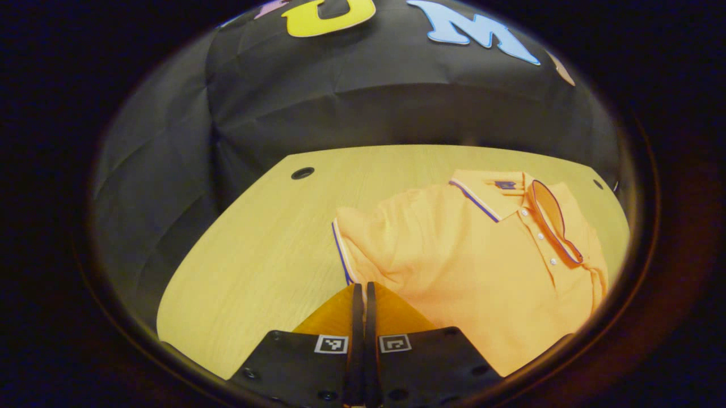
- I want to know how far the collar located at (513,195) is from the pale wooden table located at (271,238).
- roughly 38.5 centimetres
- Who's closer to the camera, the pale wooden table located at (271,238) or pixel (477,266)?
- pixel (477,266)
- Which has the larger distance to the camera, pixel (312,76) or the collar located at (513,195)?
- pixel (312,76)
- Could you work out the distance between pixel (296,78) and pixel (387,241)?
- roughly 58.9 centimetres
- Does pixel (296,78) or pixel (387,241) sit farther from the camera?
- pixel (296,78)
